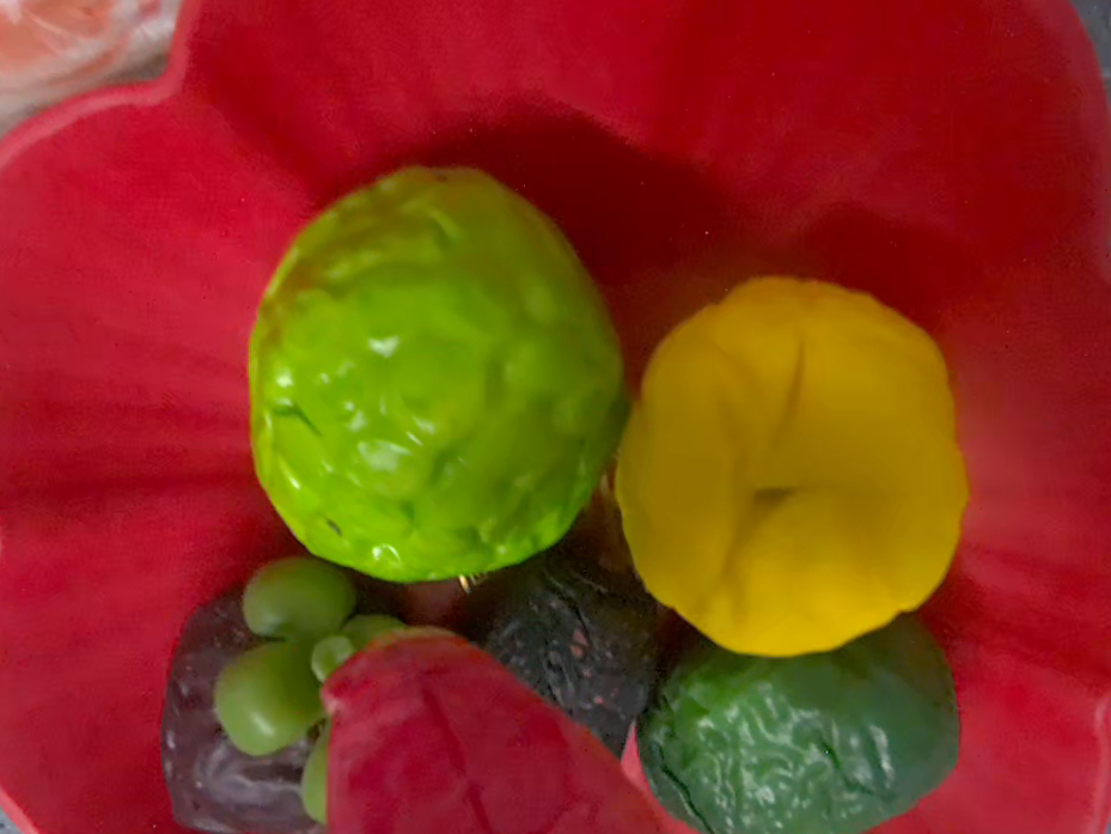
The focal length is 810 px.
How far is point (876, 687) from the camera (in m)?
0.163
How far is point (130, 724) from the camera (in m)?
0.190
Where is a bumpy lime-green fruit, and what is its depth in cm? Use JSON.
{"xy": [434, 379], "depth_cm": 12.5}
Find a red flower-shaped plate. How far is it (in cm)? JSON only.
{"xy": [446, 6], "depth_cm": 14.3}
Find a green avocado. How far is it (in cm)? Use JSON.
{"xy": [801, 738], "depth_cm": 16.4}
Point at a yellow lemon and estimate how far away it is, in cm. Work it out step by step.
Position in the image: (795, 467)
Endpoints: (618, 494), (957, 436)
Size in the image = √((957 - 618)² + (494 - 436)²) = 344 px
Actual size ≈ 5.8 cm
Depth = focal length · actual size / size in the image = 810 · 5.8 / 344 = 13.7 cm
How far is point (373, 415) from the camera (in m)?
0.128
